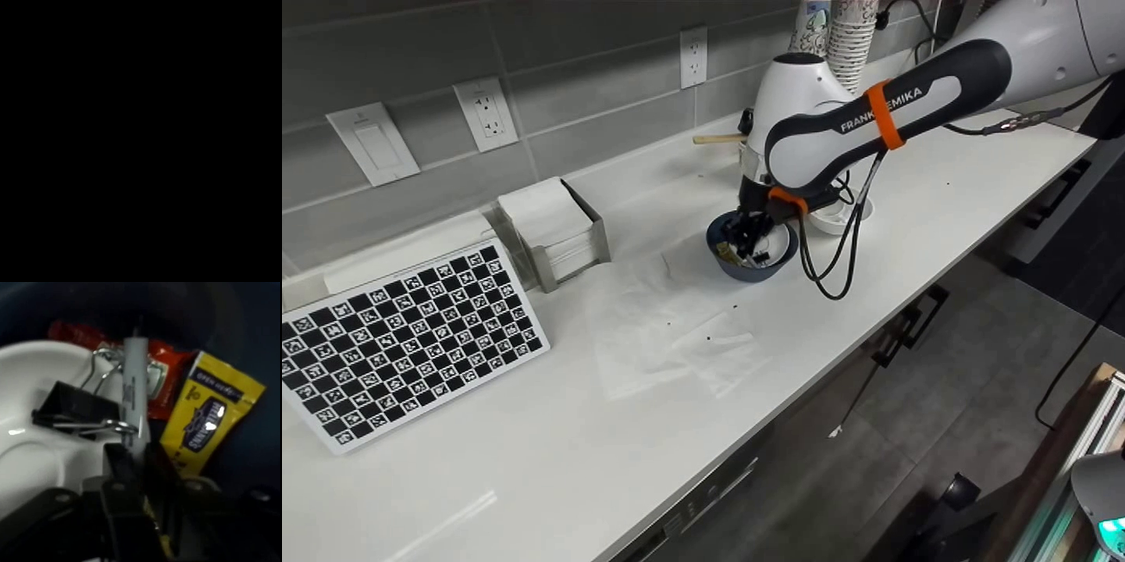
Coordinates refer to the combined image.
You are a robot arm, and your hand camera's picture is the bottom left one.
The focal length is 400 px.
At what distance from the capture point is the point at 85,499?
0.128 meters

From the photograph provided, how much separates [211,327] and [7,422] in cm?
9.0

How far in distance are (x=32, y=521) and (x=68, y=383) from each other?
0.072 meters

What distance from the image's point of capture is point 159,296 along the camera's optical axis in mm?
147

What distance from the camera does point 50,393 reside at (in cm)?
15.8

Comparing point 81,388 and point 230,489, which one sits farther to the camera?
point 230,489

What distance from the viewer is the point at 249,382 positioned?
173mm

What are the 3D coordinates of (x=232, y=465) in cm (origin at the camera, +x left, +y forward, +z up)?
(-4.2, 19.8, -2.1)

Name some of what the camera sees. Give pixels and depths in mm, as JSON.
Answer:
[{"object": "black binder clip", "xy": [76, 407], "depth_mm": 159}, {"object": "yellow packet", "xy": [211, 411], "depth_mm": 180}, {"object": "red packet", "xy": [165, 399], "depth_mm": 181}, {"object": "pen", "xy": [135, 380], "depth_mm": 164}]

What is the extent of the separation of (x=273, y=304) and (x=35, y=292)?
0.246 ft

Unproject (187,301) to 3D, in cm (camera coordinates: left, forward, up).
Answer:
(-1.6, 14.6, 4.3)

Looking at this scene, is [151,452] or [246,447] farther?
[246,447]

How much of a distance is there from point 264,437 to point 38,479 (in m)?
0.101

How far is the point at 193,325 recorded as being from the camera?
0.532 ft

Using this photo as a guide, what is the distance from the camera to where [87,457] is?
0.181 meters

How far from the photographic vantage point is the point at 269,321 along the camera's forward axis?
0.466ft

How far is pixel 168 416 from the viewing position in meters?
0.184

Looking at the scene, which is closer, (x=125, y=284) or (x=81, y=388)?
(x=125, y=284)
